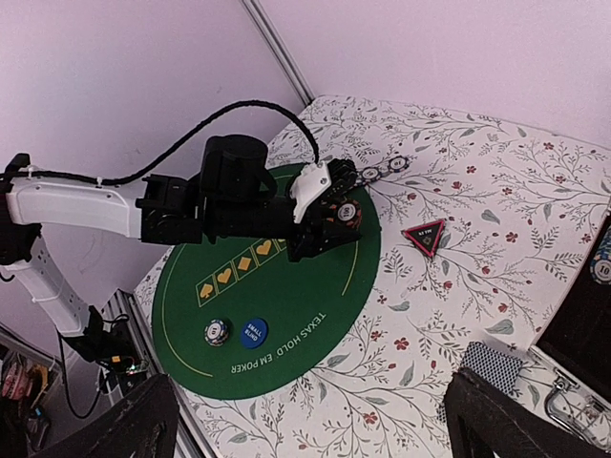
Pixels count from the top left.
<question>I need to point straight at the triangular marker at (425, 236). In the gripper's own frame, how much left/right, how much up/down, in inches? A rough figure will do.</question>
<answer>6 inches right, then 4 inches down</answer>
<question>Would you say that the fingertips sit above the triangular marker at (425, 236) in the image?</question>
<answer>no</answer>
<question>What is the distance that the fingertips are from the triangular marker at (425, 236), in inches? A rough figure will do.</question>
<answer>15 inches</answer>
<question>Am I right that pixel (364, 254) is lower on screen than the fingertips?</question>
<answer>no</answer>
